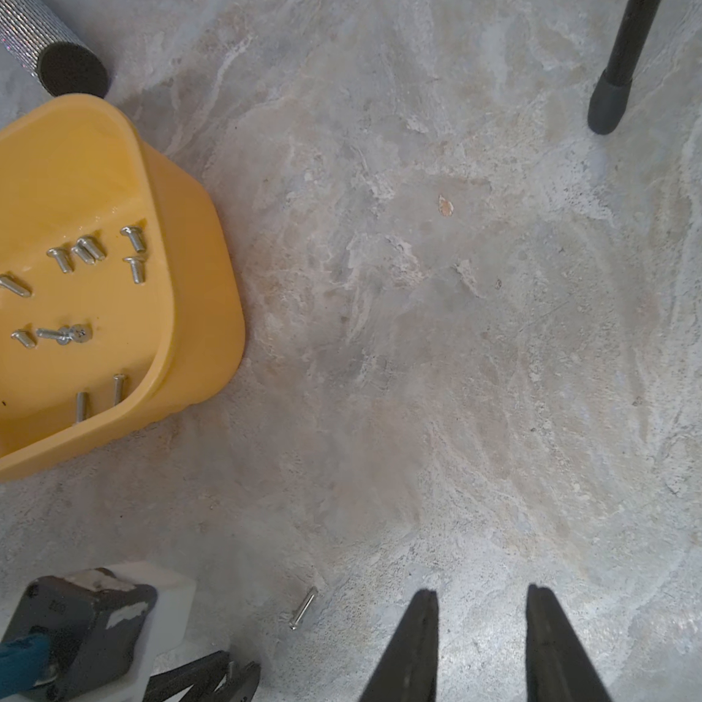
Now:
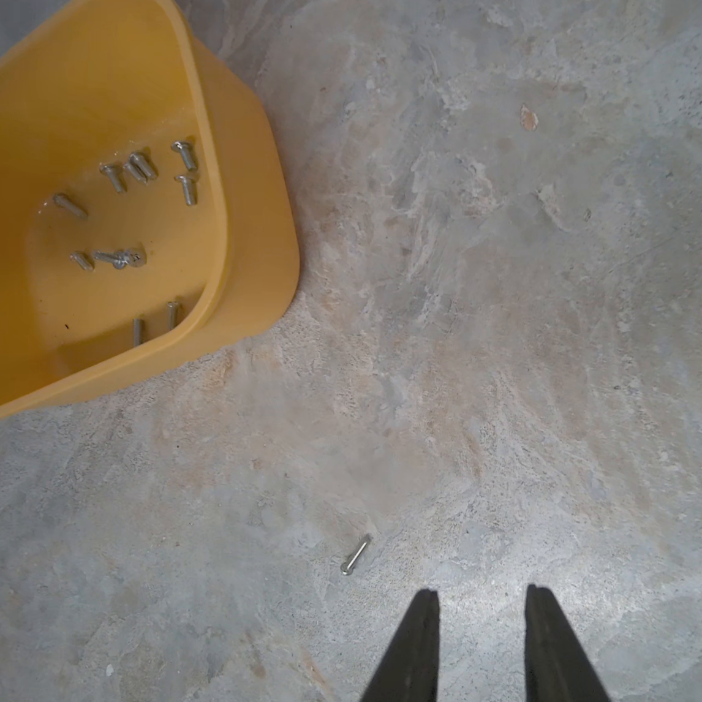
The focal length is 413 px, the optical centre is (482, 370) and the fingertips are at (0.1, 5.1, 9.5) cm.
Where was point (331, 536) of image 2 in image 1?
[279, 593]
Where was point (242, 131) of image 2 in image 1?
[189, 221]
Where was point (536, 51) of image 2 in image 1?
[448, 153]
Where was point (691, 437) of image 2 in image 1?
[598, 468]
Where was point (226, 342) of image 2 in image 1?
[173, 410]
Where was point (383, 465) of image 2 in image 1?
[329, 518]
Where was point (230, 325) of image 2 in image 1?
[177, 394]
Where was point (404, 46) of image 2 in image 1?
[337, 146]
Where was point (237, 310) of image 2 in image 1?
[185, 379]
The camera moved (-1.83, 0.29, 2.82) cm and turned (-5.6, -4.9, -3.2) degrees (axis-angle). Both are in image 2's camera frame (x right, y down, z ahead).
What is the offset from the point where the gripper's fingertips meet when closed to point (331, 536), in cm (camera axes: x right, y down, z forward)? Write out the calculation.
In image 1: (279, 593)
Lens distortion: small
With the camera's turn undone = (279, 593) rotated by (5.6, 4.9, 3.2) degrees = (319, 527)
Parallax in x = 319 - 331 = -12 px
Pixels from centre = 319 - 482 = -163 px
Depth = (focal length · move right - pixels from centre · move ahead) / parallax = (413 · (-1.83) - (-163) · 2.82) / (-12) = (-755.79 - (-459.66)) / (-12) = -296.13 / (-12) = 24.7 cm
Right of the camera ≈ -9.0 cm
Down from the camera ≈ 9.2 cm
From the fingertips = (right, down, depth) - fingertips = (-9.0, 9.2, 24.7) - (0.1, 5.1, 9.5) = (-9.1, 4.1, 15.2) cm
Between the fingers? no
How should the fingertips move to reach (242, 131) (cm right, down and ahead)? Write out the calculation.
In image 1: (189, 221)
Lens distortion: small, but non-square pixels can throw off triangulation
Depth by eye ≈ 20.8 cm
Right of the camera ≈ -12.1 cm
Down from the camera ≈ -11.3 cm
From the fingertips = (right, down, depth) - fingertips = (-12.1, -11.3, 20.8) - (0.1, 5.1, 9.5) = (-12.2, -16.4, 11.3) cm
Between the fingers? no
